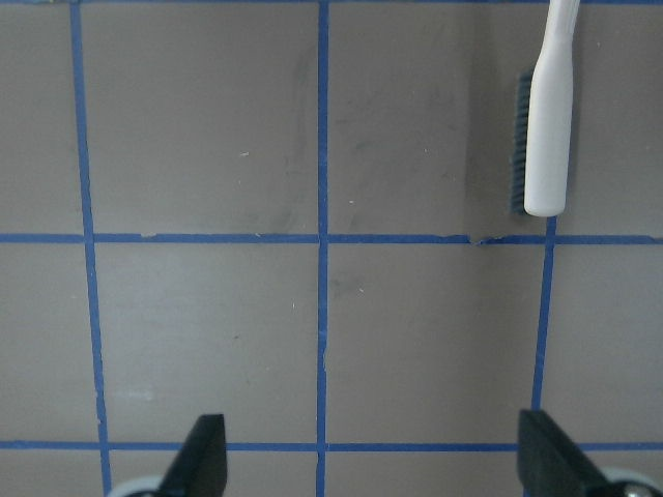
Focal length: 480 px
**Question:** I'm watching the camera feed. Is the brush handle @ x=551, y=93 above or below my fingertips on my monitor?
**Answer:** The brush handle @ x=551, y=93 appears above the fingertips in the photo.

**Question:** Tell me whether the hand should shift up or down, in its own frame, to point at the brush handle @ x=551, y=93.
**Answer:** The gripper should go up.

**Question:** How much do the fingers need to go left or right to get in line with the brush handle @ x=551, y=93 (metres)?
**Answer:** 0.177 m to the right or so.

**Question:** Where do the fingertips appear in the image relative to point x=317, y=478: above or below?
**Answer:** The fingertips appear above point x=317, y=478 in the image.

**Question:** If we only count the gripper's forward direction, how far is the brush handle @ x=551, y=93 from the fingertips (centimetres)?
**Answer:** Approximately 28.3 cm.

